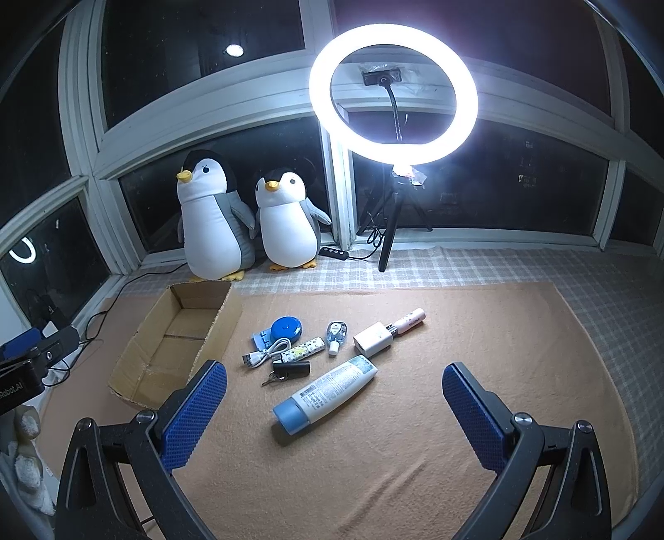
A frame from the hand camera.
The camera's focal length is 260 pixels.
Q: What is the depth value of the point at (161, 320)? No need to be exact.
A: 16 inches
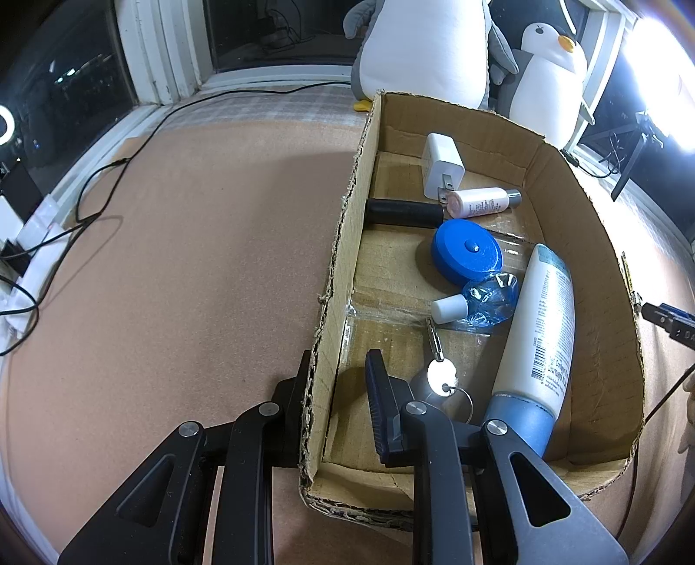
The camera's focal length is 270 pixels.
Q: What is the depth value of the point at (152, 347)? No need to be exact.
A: 5 inches
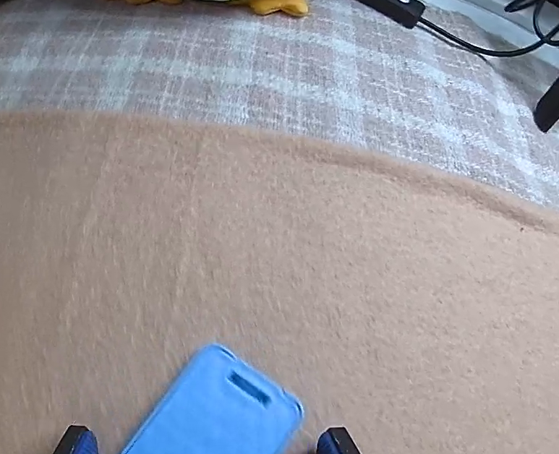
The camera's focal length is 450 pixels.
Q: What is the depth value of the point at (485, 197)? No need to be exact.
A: 7 inches
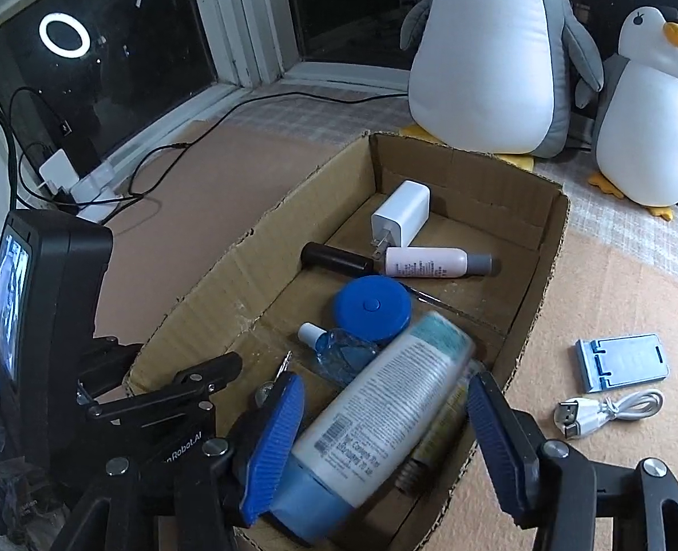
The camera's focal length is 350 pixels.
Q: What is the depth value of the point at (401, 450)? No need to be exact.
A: 6 inches
